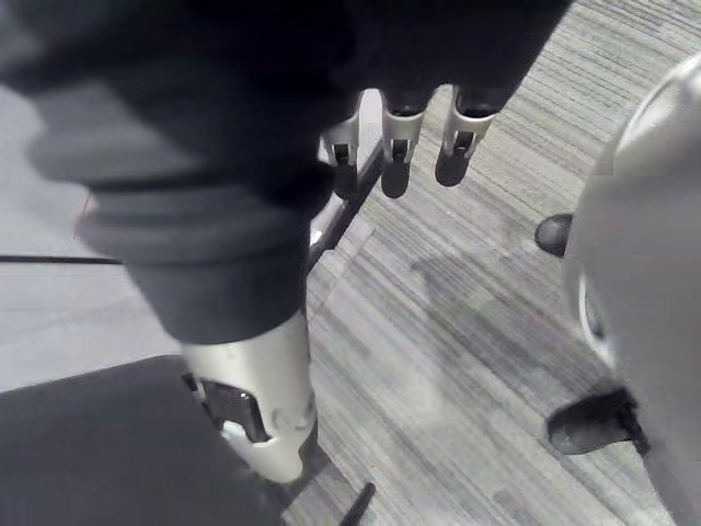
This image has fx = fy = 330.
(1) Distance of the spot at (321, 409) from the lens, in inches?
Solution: approximately 29.0 inches
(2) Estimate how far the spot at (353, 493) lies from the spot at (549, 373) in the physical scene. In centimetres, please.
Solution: approximately 46.1 centimetres
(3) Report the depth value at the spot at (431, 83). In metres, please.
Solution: approximately 0.066 metres
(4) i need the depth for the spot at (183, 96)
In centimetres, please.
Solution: approximately 3.5 centimetres
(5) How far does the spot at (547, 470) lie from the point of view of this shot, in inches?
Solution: approximately 21.2 inches
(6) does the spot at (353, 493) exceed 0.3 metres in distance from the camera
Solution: yes
